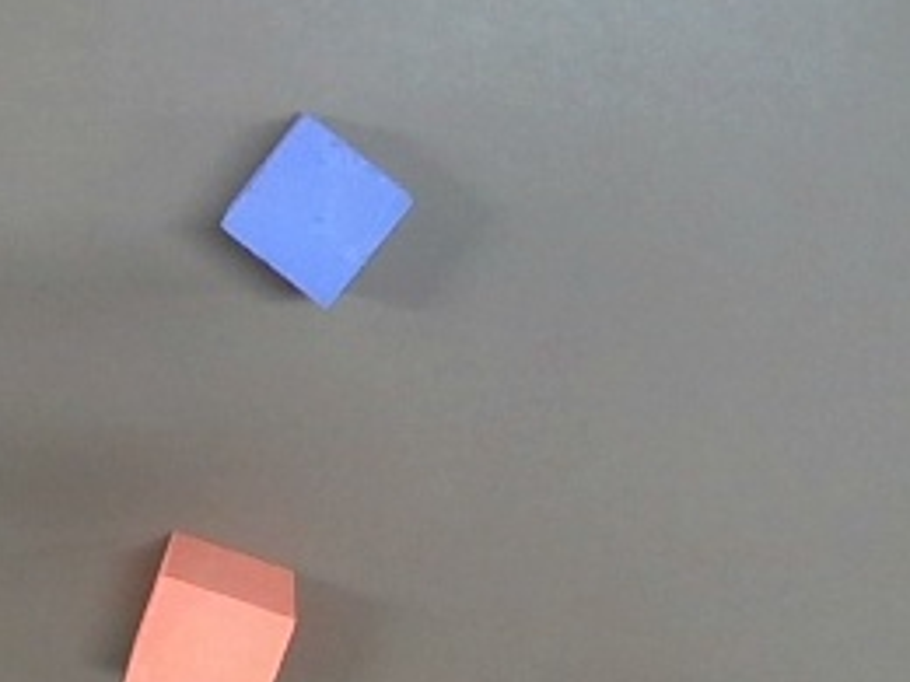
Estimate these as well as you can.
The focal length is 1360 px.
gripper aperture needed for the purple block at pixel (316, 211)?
0.059m
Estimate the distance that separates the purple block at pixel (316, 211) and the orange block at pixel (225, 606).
0.179m
